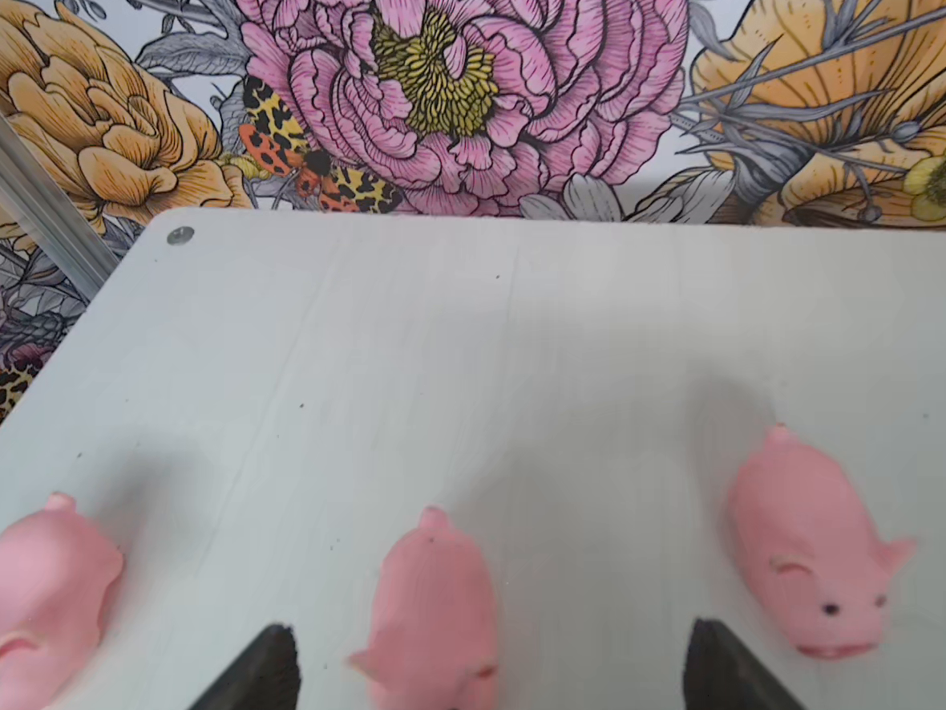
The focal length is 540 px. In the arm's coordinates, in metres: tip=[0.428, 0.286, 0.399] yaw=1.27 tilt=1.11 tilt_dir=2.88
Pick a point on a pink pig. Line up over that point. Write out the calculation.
Pink pig: pixel (433, 635)
Spot straight below the gripper: (497, 679)
Offset right in the image ≈ -0.014 m
Offset up in the image ≈ 0.007 m
Image right, in the arm's axes = (cos(yaw), sin(yaw)) = (cos(1.27), sin(1.27)) = (0.296, 0.955)
Image up, in the arm's axes = (-sin(yaw), cos(yaw)) = (-0.955, 0.296)
Move = offset right · image right + offset up · image up = -0.014 · (0.296, 0.955) + 0.007 · (-0.955, 0.296) = (-0.011, -0.011) m
Target = tip + move = (0.428, 0.286) + (-0.011, -0.011) = (0.417, 0.275) m
Distance to move = √((-0.011)² + (-0.011)²) = 0.016 m
Lined up before moving (within 0.02 m)? 0.016 < 0.02, so yes
